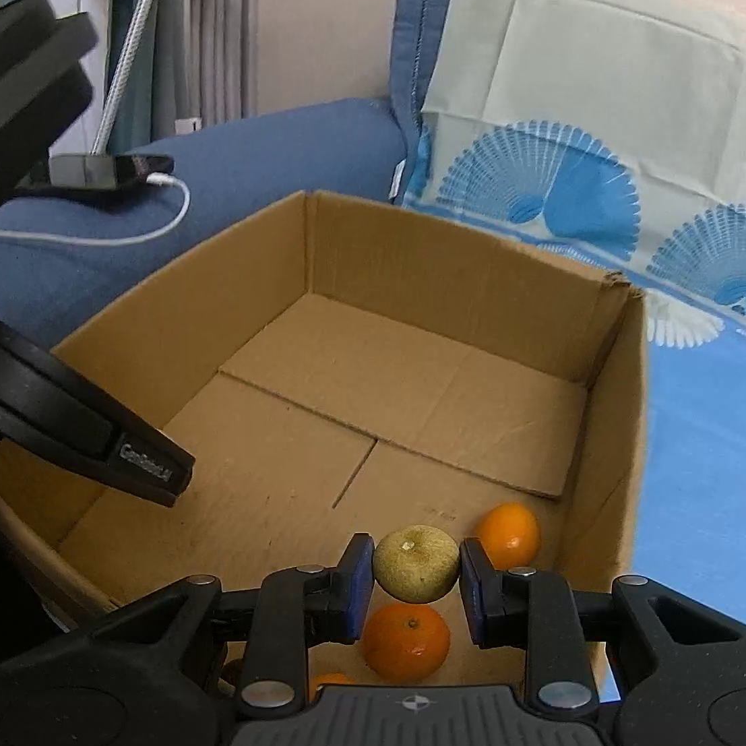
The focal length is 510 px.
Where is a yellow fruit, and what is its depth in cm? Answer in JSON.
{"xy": [416, 561], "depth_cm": 13.0}
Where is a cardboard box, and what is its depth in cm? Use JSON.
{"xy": [353, 366], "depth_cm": 38.6}
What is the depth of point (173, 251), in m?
0.32
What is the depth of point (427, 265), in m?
0.39
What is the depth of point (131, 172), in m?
0.29
